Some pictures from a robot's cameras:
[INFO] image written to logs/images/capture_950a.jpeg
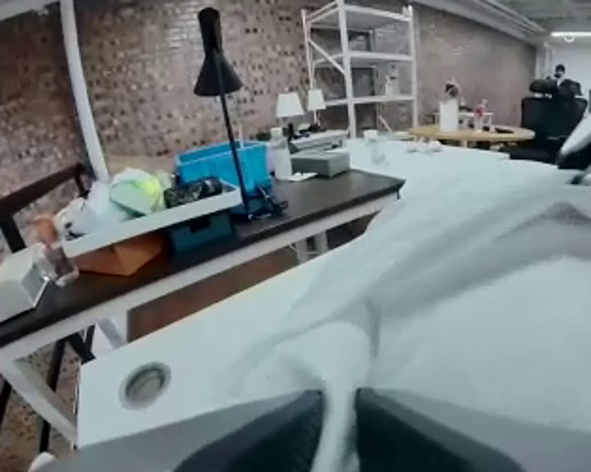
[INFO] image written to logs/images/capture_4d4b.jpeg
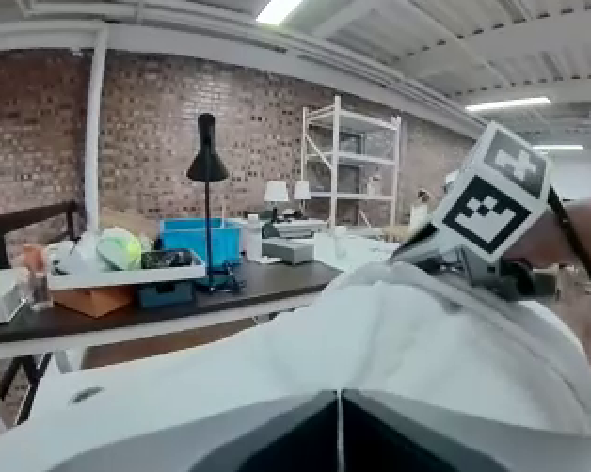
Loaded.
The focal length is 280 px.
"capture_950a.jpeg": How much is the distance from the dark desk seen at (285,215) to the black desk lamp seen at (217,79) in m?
0.37
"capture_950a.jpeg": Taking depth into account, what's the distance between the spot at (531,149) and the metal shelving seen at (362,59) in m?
2.05
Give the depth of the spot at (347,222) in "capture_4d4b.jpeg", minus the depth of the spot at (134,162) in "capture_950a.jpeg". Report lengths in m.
2.82
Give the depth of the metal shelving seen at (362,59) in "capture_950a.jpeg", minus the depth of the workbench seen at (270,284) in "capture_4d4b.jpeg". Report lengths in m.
1.59
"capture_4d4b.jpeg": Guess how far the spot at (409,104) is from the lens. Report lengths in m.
3.94
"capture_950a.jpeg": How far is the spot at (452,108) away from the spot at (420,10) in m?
2.58
